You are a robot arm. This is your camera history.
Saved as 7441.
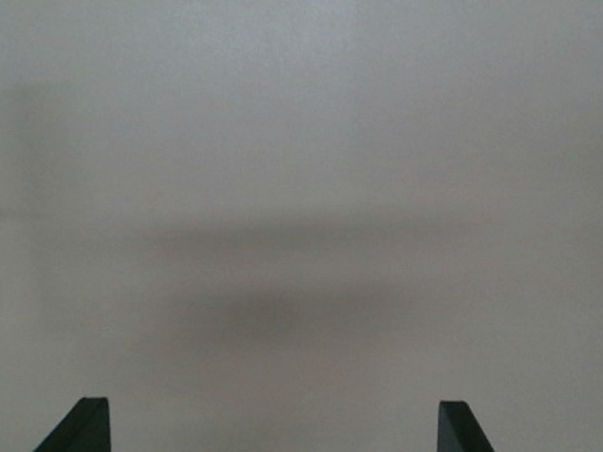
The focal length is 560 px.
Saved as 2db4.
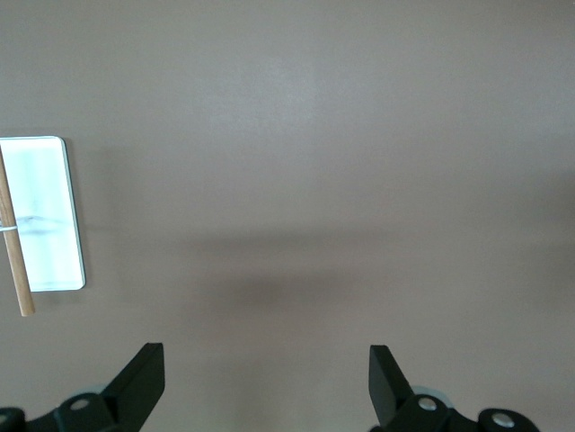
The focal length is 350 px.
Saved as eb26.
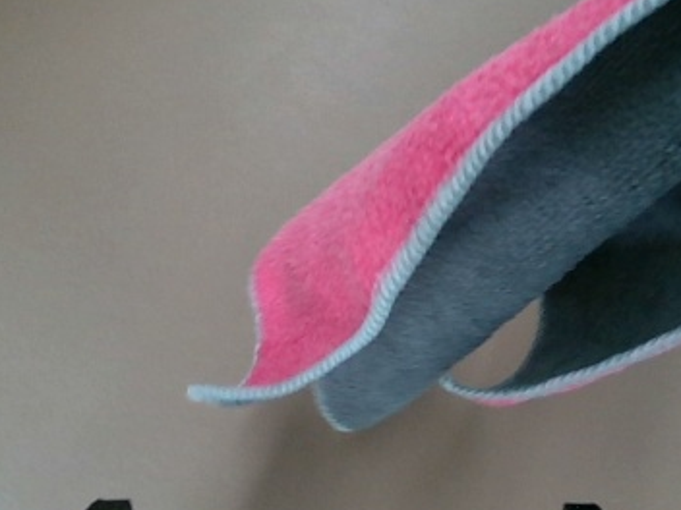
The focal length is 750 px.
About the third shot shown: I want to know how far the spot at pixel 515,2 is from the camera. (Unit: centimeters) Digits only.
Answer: 63.3
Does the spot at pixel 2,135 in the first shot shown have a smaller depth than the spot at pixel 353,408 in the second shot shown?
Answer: Yes.
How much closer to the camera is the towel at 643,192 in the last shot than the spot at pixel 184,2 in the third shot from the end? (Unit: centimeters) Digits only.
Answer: 28.8
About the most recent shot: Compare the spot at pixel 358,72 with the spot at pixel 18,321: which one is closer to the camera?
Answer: spot at pixel 18,321
